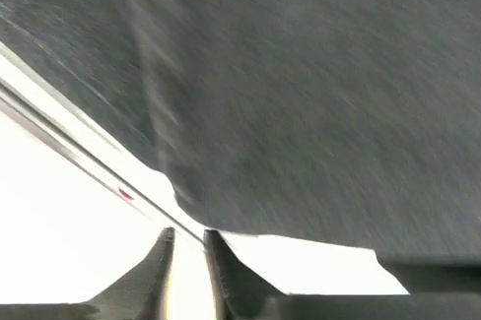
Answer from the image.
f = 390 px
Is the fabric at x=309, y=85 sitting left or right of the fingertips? right
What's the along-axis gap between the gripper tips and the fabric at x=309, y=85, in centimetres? 4.9 centimetres
